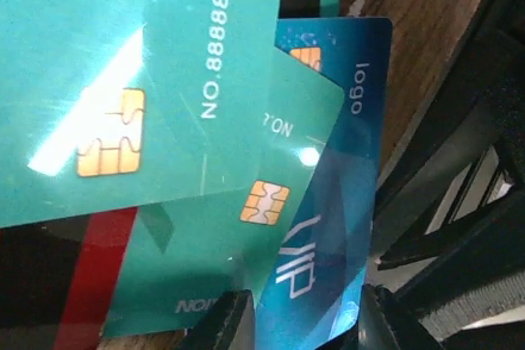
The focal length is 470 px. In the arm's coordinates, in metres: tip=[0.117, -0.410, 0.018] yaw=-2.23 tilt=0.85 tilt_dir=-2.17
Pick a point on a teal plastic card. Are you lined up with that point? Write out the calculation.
Teal plastic card: pixel (197, 249)
Spot straight below the gripper: (263, 290)
Error right in the picture ≈ -0.015 m
Error up in the picture ≈ 0.018 m
Picture right, in the arm's axes = (cos(yaw), sin(yaw)) = (cos(-2.23), sin(-2.23)) = (-0.612, -0.790)
Picture up, in the arm's axes = (-sin(yaw), cos(yaw)) = (0.790, -0.612)
Move = error right · picture right + error up · picture up = -0.015 · (-0.612, -0.790) + 0.018 · (0.790, -0.612) = (0.023, 0.001) m
New position = tip + move = (0.117, -0.410) + (0.023, 0.001) = (0.140, -0.409) m
Distance to move = √(0.023² + 0.001²) = 0.023 m
Lined up (within 0.02 m)? 0.023 ≥ 0.02, so no
